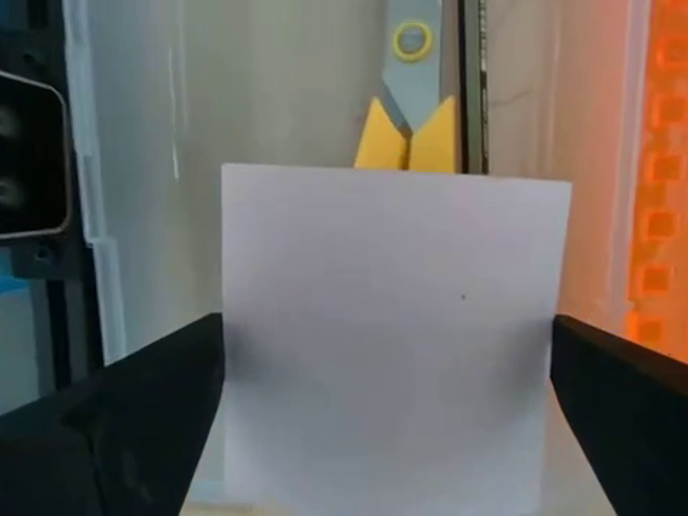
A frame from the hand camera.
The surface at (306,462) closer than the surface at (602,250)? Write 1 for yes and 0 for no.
1
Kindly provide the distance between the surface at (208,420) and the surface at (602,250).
Approximately 12.5 cm
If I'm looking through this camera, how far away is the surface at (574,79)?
Approximately 13.8 cm
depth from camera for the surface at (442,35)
Approximately 13.5 cm
